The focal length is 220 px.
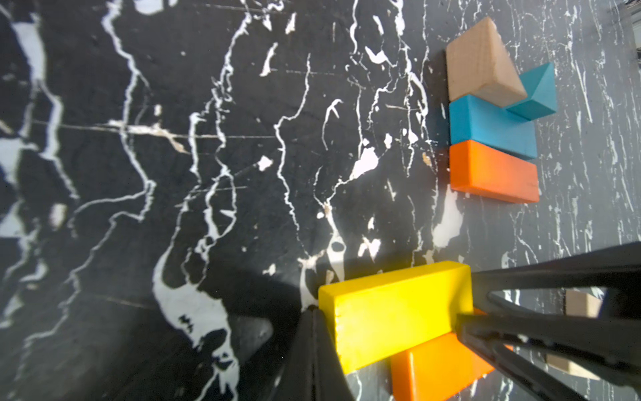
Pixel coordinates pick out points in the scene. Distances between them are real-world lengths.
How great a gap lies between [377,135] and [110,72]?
0.118 metres

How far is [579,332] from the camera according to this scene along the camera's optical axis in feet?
0.254

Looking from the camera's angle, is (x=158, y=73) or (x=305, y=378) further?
(x=158, y=73)

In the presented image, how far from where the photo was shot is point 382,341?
8.6cm

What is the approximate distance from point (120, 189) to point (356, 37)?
13.2 cm

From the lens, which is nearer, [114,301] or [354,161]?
[114,301]

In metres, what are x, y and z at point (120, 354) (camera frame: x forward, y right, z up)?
(0.072, -0.062, -0.048)

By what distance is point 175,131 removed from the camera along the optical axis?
0.277 ft

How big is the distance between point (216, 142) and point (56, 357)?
0.079 metres

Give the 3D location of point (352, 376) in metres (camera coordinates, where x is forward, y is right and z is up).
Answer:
(0.106, 0.019, -0.080)

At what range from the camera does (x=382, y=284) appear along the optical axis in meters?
0.089

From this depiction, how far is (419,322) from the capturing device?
0.094m

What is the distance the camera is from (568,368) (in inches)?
6.80

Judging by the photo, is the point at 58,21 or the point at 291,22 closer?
the point at 58,21

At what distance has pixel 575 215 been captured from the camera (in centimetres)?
24.1

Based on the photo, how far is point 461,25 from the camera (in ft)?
0.585

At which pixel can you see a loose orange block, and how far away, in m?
[436, 368], 0.098 m

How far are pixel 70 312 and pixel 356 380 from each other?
113 millimetres
